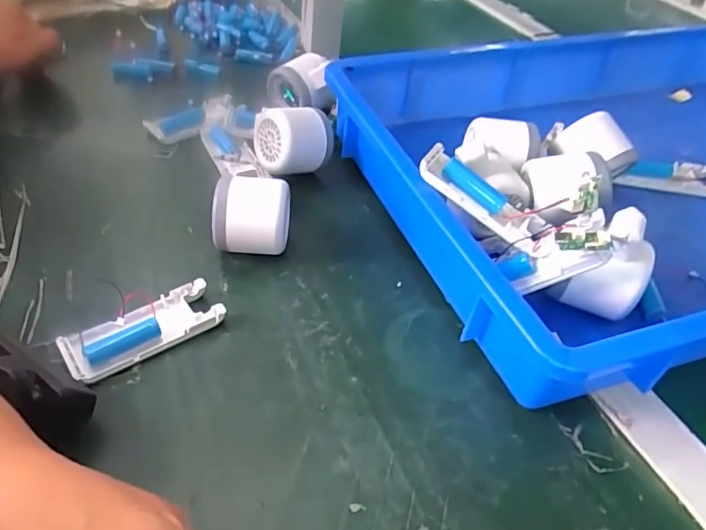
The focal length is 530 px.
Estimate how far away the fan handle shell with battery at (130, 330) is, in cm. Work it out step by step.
Edges: (67, 369), (221, 303)
Physical span ~ 11.3 cm
Span in pixels = sqrt((221 - 67)**2 + (369 - 303)**2) = 168 px
Depth = focal length * physical span / span in pixels = 530 * 11.3 / 168 = 35.6 cm
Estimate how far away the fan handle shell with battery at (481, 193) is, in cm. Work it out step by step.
Edges: (424, 156), (533, 246)
Physical span ~ 9.9 cm
Span in pixels = sqrt((533 - 424)**2 + (246 - 156)**2) = 141 px
Depth = focal length * physical span / span in pixels = 530 * 9.9 / 141 = 37.2 cm
